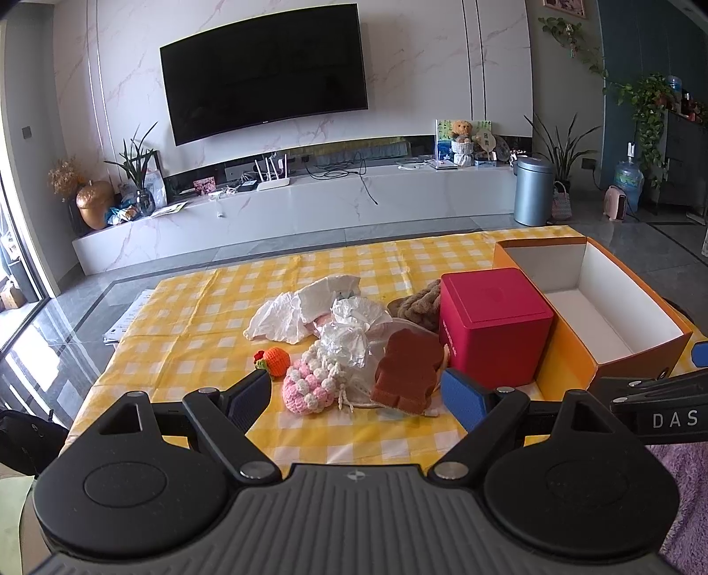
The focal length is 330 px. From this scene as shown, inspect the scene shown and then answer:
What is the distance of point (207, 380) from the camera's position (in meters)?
0.451

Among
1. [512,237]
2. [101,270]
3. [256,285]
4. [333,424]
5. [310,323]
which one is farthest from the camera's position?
[101,270]

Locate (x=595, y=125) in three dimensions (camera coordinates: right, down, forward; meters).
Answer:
(1.849, -1.309, 1.781)

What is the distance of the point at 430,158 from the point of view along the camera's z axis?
1954mm

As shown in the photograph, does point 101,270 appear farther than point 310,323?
Yes

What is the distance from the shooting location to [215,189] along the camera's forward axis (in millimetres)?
1907

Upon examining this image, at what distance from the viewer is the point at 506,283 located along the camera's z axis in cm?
38.9

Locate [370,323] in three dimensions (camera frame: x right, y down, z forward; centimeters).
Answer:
(1.9, 3.5, 40.9)

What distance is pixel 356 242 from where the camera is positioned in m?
1.749

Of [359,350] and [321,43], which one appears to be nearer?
[359,350]

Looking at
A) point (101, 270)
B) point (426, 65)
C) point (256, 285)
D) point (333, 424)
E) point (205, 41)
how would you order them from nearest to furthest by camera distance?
1. point (333, 424)
2. point (256, 285)
3. point (205, 41)
4. point (426, 65)
5. point (101, 270)

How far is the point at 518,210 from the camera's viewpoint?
178.1cm

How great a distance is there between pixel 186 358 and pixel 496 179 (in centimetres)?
190.9

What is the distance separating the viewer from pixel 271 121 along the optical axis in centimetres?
166.5

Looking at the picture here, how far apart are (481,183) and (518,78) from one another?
32.59 inches

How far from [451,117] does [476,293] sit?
72.72 inches

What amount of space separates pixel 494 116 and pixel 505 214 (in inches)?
26.07

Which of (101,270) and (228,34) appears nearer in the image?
(228,34)

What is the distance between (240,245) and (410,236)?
3.244ft

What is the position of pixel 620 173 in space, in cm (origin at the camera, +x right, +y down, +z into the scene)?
(208.2, -96.2, 183.8)

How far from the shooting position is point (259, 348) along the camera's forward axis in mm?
501

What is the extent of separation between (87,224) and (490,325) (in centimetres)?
251.2

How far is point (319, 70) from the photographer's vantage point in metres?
1.514
